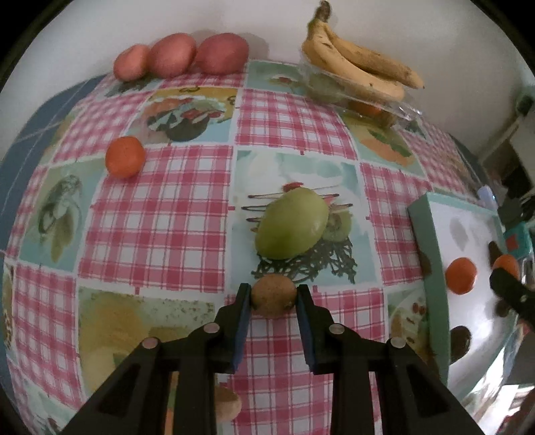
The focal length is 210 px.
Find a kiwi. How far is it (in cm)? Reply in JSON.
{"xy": [273, 298], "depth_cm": 10.8}
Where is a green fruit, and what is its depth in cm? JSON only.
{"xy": [293, 224], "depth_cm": 11.9}
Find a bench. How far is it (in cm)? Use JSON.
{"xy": [161, 214], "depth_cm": 13.8}
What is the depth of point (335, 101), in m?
0.223
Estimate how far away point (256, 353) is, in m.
0.116
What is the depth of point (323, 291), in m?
0.139
